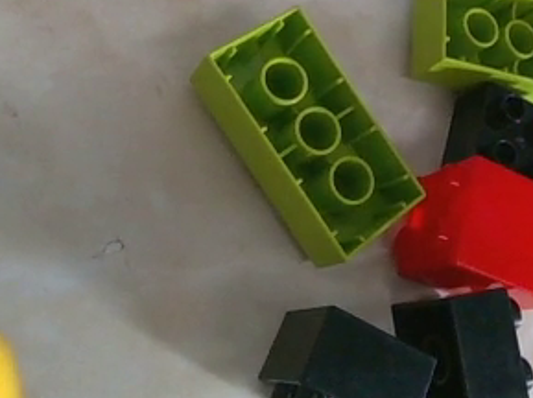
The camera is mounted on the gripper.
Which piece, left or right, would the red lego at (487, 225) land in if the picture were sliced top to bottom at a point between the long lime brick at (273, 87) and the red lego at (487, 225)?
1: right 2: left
1
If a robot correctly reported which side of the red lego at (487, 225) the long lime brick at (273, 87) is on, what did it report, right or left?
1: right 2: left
2
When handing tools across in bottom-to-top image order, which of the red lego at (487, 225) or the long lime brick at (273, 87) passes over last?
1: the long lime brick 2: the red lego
1
